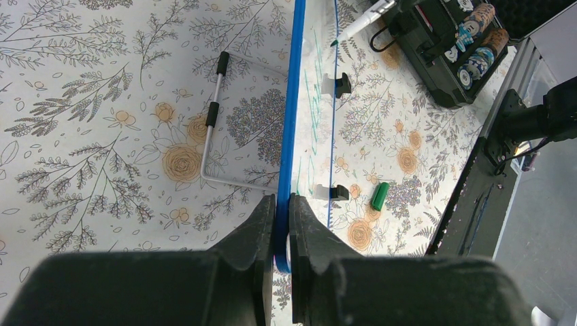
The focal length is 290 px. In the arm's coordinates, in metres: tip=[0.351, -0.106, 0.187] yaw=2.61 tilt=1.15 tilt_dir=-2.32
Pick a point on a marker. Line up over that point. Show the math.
Marker: pixel (365, 22)
Going straight down, the gripper lands at: (214, 218)
Error right in the image ~ 0.077 m
Error up in the image ~ 0.150 m
Image right, in the arm's axes = (cos(yaw), sin(yaw)) = (cos(2.61), sin(2.61)) = (-0.862, 0.507)
Image up, in the arm's axes = (-sin(yaw), cos(yaw)) = (-0.507, -0.862)
Move = error right * image right + error up * image up = 0.077 * (-0.862, 0.507) + 0.150 * (-0.507, -0.862) = (-0.142, -0.090) m
New position = tip + move = (0.351, -0.106) + (-0.142, -0.090) = (0.209, -0.196) m
Length of the move = sqrt((-0.142)**2 + (-0.090)**2) = 0.168 m
Already lined up (within 0.02 m)? 0.168 >= 0.02, so no
